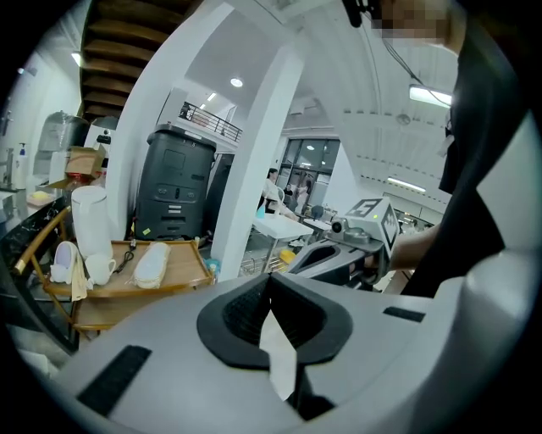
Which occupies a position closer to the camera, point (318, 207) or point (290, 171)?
point (318, 207)

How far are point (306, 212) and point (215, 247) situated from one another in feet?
12.354

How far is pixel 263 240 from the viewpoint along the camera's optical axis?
1.810 meters

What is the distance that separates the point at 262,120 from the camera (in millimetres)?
803

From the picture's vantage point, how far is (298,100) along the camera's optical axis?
3.686m

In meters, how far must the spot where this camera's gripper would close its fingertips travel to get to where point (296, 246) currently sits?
1.916

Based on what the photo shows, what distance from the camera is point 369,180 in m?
4.199

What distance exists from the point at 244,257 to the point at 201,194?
31.93 inches

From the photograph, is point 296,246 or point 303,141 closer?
point 296,246

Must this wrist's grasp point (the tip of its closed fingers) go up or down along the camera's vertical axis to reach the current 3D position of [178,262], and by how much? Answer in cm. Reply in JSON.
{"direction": "down", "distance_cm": 15.8}

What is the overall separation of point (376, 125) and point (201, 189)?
2938mm

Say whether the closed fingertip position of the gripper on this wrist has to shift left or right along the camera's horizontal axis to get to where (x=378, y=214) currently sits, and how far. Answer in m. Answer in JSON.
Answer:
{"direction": "right", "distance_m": 0.140}

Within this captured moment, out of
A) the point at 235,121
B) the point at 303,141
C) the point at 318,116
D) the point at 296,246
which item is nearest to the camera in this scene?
the point at 296,246

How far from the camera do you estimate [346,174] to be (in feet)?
15.372

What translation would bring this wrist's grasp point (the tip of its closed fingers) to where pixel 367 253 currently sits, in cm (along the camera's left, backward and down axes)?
(-11.7, -2.7, -0.2)

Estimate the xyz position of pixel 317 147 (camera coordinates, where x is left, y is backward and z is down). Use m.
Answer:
(-2.337, -5.699, -3.252)

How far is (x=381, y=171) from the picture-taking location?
3192mm

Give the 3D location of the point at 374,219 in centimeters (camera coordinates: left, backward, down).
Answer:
(-13.9, -14.2, 0.8)

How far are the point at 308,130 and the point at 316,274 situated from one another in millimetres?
6645

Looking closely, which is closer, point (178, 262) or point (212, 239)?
point (178, 262)

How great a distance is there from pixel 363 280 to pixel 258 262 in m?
1.403

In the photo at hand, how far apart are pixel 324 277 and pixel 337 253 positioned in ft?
0.139

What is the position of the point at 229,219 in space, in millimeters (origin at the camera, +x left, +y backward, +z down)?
(312, -953, 48)

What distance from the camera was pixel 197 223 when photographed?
1094 millimetres

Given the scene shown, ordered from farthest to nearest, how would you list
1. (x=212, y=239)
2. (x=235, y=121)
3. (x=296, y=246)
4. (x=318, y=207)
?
1. (x=235, y=121)
2. (x=318, y=207)
3. (x=296, y=246)
4. (x=212, y=239)

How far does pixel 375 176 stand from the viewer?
148.06 inches

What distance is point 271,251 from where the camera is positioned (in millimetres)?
951
